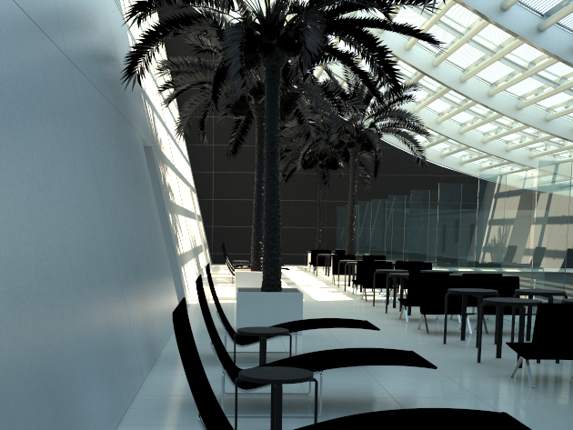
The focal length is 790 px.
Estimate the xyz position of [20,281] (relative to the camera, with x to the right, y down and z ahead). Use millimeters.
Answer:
(-1483, 365, 4366)

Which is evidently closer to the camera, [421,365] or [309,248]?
[421,365]

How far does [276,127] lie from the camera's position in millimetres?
12508

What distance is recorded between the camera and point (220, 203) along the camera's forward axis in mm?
36996

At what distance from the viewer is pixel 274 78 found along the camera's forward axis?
12.5m

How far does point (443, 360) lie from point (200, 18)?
20.4ft

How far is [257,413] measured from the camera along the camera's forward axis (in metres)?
6.65

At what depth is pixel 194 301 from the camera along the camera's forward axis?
1739 cm

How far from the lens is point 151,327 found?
958cm

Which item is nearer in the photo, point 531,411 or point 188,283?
point 531,411

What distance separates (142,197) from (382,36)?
14.5 m

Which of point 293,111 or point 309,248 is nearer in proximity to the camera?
point 293,111

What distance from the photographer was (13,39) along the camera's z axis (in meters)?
5.71

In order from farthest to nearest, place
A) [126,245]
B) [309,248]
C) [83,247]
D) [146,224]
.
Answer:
1. [309,248]
2. [146,224]
3. [126,245]
4. [83,247]

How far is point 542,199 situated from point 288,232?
83.1 ft

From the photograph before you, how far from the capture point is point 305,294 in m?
19.9

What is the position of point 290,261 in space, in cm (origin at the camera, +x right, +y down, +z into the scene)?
(19, 217, 3716)

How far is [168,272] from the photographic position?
44.7 feet

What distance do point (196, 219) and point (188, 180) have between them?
194 cm

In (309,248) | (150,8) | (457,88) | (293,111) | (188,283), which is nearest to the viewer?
(150,8)

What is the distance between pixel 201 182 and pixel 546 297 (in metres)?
26.2

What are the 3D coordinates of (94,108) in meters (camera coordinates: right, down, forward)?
(-2.14, -1.17, 9.01)

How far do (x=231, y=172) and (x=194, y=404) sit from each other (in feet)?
99.7
